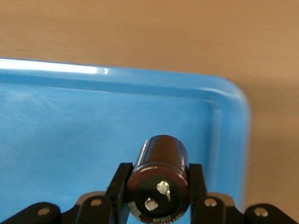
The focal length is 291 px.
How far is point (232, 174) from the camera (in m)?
0.27
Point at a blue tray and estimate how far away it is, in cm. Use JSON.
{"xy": [48, 123], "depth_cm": 28.1}
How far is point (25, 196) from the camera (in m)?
0.28
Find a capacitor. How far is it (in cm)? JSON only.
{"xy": [160, 177], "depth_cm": 13.3}
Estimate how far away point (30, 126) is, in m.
0.28
